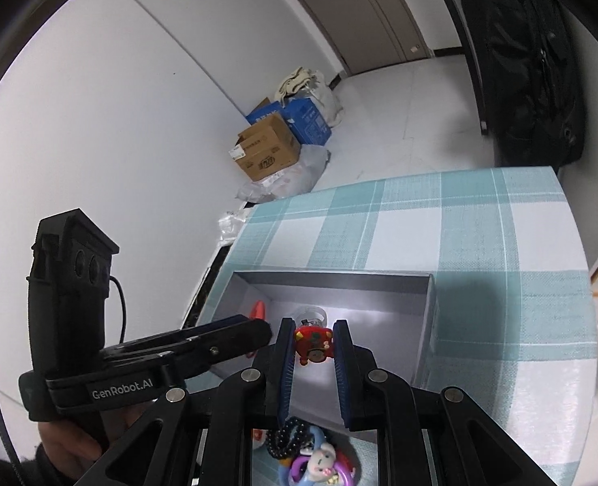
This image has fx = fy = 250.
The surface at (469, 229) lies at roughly 0.187 metres from the camera.
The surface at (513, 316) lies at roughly 0.124 metres from the camera.
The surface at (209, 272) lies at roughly 1.097 metres from the camera.
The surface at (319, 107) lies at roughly 1.315 metres from the camera.
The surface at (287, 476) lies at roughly 0.125 metres from the camera.
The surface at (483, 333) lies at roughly 0.133 metres from the camera.
